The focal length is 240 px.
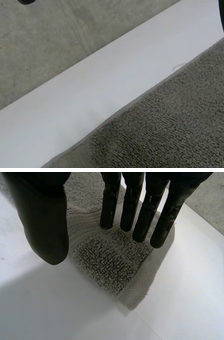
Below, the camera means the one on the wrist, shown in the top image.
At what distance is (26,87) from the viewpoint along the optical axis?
1.985ft

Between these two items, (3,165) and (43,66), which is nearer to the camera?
(3,165)

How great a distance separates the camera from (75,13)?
0.61 metres

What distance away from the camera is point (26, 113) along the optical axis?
507 millimetres

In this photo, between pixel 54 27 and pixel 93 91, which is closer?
pixel 93 91

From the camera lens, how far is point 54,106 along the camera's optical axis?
0.48 meters

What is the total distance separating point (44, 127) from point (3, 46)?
0.25 metres

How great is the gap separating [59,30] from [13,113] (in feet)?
0.73

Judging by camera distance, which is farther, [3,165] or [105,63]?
[105,63]

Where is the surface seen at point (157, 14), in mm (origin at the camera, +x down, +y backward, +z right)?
(-209, -707, 139)

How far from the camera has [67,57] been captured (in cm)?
63.0

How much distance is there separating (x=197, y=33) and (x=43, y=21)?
0.36 meters

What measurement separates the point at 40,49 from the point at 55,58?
43 millimetres

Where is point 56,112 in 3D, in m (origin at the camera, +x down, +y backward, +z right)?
(0.052, -0.452, -0.101)

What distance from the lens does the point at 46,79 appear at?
2.032 feet

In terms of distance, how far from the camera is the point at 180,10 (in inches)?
25.61

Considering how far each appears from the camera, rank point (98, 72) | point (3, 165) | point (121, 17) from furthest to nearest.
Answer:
1. point (121, 17)
2. point (98, 72)
3. point (3, 165)

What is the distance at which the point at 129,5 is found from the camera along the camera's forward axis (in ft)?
2.20

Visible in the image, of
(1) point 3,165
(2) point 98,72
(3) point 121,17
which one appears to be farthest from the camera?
(3) point 121,17

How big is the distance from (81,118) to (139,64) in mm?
159

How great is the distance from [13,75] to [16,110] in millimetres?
90

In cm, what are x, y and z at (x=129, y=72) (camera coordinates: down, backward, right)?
(-2.1, -46.1, 3.3)

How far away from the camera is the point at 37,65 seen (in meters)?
0.60
